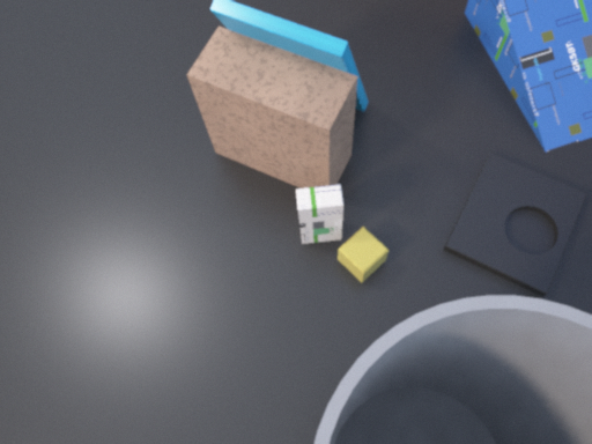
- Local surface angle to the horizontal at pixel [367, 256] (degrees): 0 deg
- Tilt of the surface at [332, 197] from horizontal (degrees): 0 deg
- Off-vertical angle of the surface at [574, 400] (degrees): 1 deg
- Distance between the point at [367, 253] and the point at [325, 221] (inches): 1.3 inches
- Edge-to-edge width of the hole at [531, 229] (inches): 1.4 inches
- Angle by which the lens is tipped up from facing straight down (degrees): 22 deg
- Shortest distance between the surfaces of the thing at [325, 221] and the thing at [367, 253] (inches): 0.3 inches
